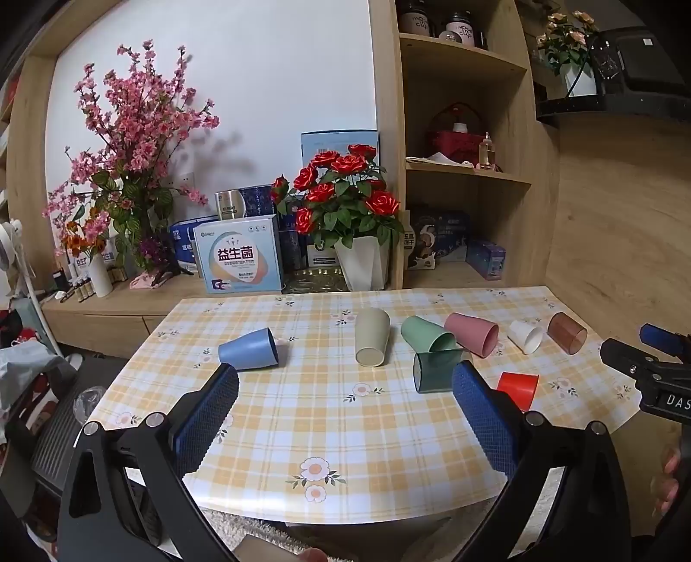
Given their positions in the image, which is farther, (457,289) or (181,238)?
(181,238)

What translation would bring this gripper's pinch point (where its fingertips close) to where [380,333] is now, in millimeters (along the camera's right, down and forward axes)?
(68, 52, 353)

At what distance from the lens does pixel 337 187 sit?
1.894 ft

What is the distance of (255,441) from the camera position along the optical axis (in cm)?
33.0

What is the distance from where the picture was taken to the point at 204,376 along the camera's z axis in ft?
1.479

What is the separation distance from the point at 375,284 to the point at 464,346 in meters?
0.349

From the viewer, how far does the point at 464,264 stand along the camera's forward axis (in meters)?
0.992

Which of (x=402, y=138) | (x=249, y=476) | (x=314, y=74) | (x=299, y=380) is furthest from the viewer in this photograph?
(x=314, y=74)

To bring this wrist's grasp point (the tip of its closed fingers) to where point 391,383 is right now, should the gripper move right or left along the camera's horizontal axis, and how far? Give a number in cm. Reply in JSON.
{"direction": "right", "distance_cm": 8.4}

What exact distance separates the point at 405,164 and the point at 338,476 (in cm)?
65.6

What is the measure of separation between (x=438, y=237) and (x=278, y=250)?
1.951ft

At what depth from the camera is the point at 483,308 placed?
64.2cm

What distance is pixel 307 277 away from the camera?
92.3 cm

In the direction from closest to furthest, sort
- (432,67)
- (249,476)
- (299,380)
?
(249,476), (299,380), (432,67)

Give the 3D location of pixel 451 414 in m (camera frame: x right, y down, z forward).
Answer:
(0.170, 0.201, 0.360)

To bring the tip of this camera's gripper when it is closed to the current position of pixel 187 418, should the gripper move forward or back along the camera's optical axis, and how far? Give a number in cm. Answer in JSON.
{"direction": "back", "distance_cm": 6.2}

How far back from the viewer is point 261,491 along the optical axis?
0.255 metres

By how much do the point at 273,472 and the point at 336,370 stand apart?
22.6cm

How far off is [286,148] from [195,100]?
0.498 metres

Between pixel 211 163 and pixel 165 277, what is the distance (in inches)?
20.73

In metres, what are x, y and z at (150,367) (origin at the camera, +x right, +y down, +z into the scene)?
(-0.432, 0.178, 0.457)

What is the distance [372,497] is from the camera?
25.1 centimetres

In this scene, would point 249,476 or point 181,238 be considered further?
point 181,238

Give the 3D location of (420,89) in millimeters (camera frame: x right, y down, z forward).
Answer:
(290, -747, 773)

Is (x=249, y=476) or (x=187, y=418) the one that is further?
(x=249, y=476)

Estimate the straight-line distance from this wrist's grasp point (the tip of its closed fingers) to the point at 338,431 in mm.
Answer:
284

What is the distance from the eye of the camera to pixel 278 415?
37.8cm
